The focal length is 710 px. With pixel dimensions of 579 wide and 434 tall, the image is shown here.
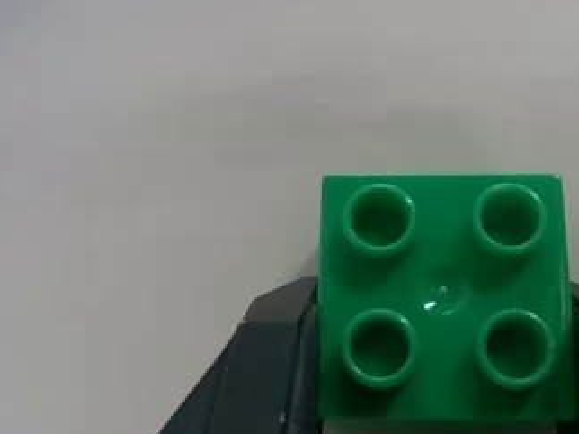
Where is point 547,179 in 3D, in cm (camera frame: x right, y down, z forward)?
(3.3, -0.5, 8.9)

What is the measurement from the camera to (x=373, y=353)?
0.086 m

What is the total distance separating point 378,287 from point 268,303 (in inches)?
0.54

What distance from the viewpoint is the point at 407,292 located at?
0.285 ft

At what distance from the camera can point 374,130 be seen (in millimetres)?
114

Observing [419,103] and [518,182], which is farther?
[419,103]

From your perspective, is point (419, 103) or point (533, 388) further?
point (419, 103)

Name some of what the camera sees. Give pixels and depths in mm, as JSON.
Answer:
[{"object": "green block", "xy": [443, 298], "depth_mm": 86}]

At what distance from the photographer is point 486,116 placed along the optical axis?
0.112 metres

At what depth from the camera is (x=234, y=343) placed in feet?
0.253

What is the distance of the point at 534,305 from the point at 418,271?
0.015m

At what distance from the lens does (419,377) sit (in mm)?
84

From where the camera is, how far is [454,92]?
0.382 feet

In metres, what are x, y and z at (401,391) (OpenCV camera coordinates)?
(0.014, 0.021, 0.084)

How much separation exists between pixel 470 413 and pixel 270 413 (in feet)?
0.092

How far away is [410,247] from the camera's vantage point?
88 millimetres

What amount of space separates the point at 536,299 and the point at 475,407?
0.015 metres
